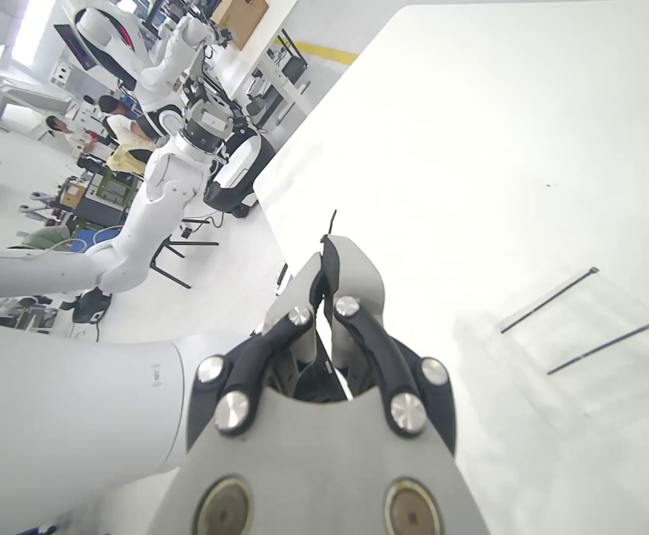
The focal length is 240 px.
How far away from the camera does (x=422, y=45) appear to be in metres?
0.461

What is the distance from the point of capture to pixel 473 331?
0.261 metres

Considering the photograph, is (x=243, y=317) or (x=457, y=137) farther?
(x=243, y=317)

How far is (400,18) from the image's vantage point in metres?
0.532

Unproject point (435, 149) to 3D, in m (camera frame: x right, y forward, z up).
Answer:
(0.170, 0.368, 0.172)

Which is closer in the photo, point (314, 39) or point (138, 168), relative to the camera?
point (314, 39)

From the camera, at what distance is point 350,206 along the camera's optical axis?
1.420 ft

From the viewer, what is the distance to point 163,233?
51.9 centimetres

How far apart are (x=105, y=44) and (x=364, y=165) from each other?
1.576m

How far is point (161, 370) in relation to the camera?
385mm

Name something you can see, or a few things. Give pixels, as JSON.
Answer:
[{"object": "zip tie", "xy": [332, 221]}]

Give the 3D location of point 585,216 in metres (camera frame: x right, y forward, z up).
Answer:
(0.266, 0.239, 0.041)

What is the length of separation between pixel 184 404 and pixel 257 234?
1540 mm

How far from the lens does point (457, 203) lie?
32.1 cm

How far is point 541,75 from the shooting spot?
308mm

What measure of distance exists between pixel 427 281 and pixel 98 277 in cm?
70.5

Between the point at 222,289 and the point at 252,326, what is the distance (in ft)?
1.861
